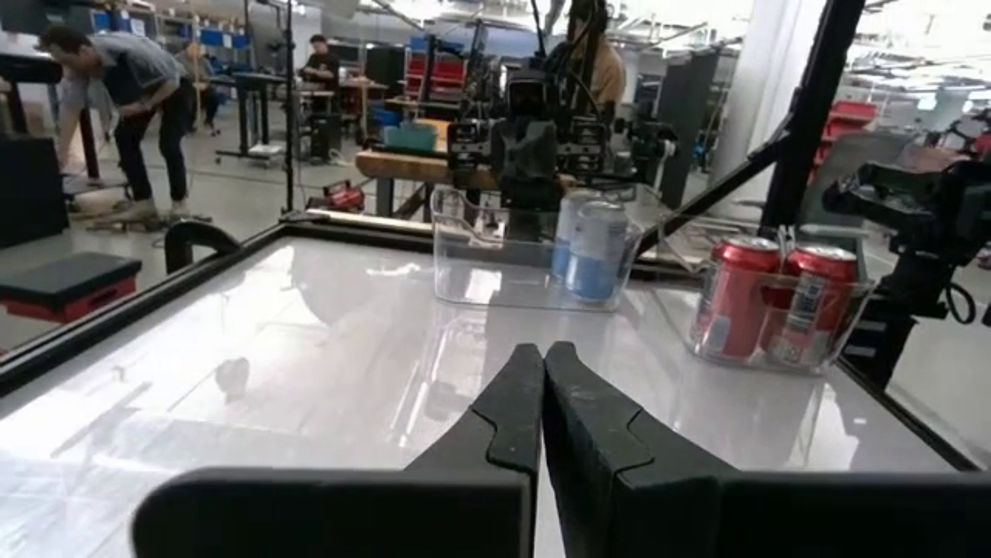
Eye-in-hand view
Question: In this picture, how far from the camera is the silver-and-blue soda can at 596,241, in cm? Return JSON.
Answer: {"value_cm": 61.6}

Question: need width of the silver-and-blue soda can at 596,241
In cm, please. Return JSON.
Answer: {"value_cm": 6.7}

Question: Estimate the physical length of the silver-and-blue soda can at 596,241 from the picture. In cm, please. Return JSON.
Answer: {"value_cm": 12.6}

